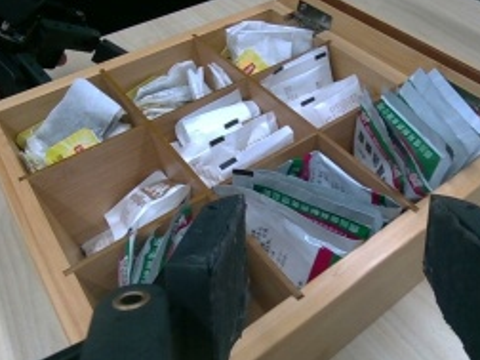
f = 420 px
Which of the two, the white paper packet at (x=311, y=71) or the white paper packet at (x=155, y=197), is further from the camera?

the white paper packet at (x=311, y=71)

